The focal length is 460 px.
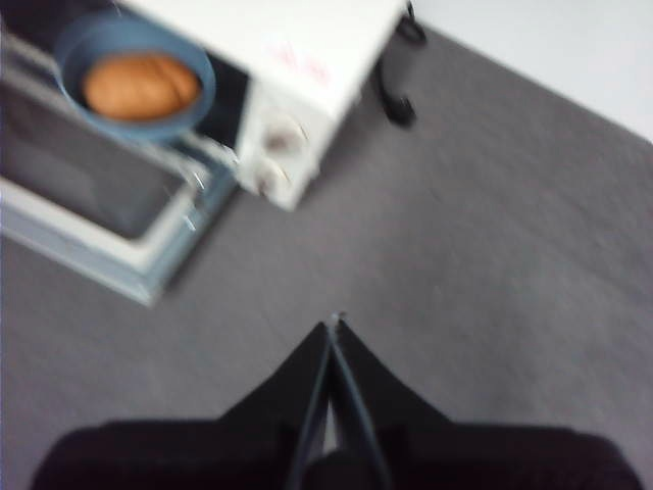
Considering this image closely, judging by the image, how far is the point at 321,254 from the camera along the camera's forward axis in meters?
0.519

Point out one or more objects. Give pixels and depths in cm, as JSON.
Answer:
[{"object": "potato", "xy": [140, 87], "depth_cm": 36.8}, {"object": "oven", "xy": [296, 60], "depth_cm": 34.4}]

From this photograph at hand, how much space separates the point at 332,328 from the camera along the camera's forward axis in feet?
0.417

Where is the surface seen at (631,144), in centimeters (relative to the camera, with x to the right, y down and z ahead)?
(48.1, -16.1, 75.0)

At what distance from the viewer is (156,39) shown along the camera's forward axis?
390 millimetres

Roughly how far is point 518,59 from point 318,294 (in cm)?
50.0

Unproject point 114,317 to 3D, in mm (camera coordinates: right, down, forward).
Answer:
(-206, 70, 433)

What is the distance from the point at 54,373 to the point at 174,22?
30.8 cm

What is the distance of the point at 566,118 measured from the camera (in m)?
0.726

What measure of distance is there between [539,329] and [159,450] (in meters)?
0.591

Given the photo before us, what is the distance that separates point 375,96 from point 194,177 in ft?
0.944

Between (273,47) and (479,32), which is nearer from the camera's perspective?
(273,47)

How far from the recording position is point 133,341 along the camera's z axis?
43.0cm

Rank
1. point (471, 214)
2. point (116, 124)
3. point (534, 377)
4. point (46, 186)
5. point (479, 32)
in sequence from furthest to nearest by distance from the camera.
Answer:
point (479, 32), point (471, 214), point (534, 377), point (46, 186), point (116, 124)

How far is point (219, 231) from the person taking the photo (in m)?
0.493

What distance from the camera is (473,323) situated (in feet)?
1.792

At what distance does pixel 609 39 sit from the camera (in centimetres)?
63.7

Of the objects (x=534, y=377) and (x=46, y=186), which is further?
(x=534, y=377)
